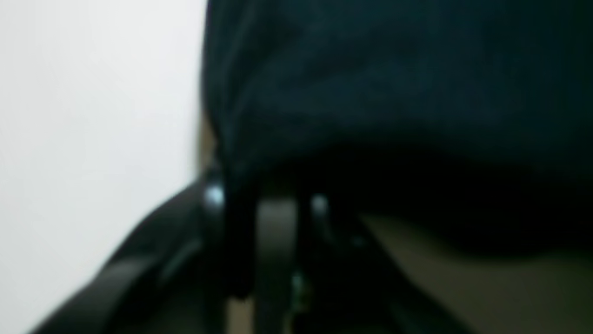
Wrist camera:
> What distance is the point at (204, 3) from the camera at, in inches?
6.2
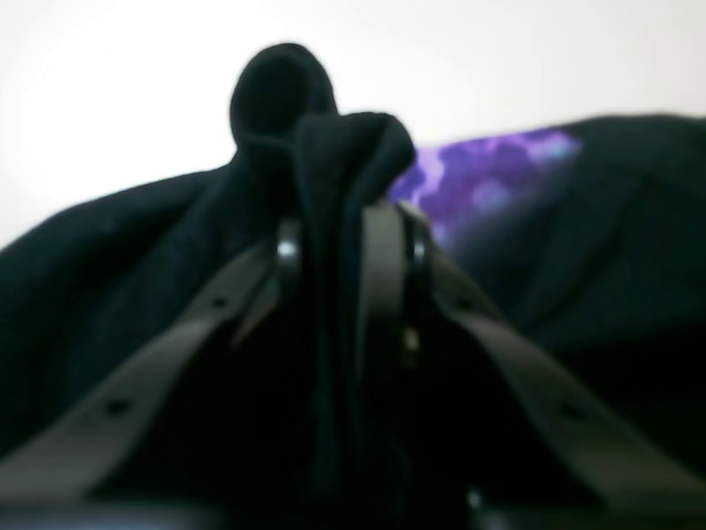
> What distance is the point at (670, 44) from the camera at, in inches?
8.8
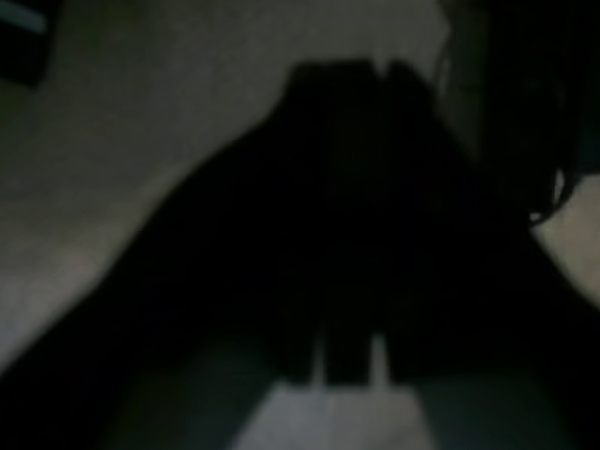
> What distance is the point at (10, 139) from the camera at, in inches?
30.1
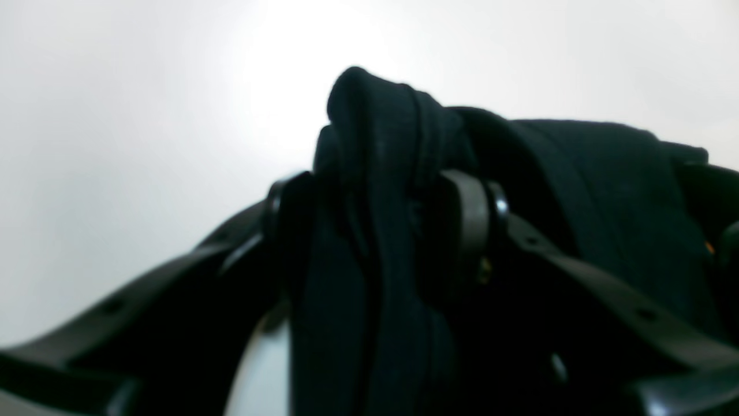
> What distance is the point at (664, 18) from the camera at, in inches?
8.0
